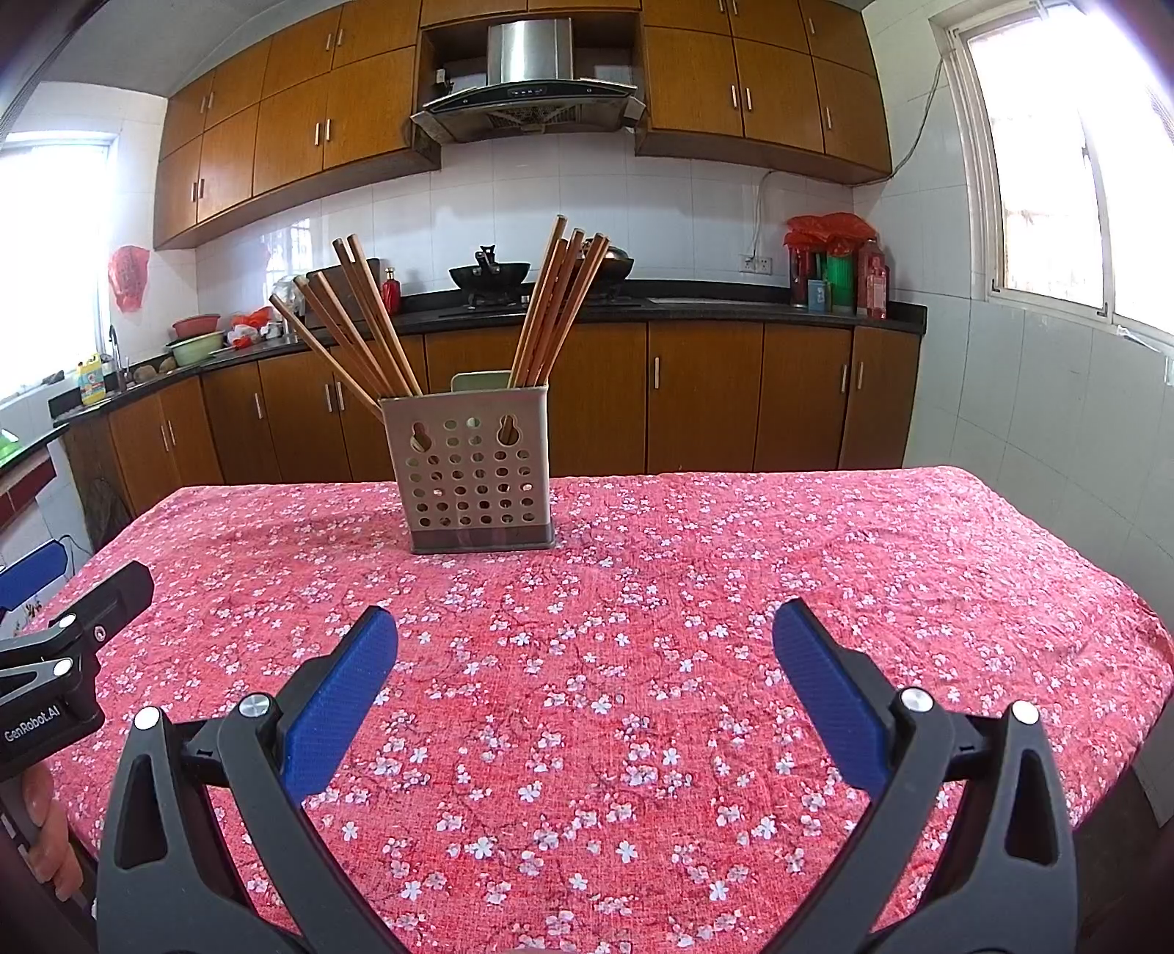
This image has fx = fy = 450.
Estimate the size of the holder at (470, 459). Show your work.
Real size ≈ 15.4 cm
Edges: (462, 374), (471, 551)
Size in the image = √((471 − 462)² + (551 − 374)²) = 177 px
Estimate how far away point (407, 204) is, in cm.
172.6
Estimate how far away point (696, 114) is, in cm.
129.0
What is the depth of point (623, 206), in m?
1.771
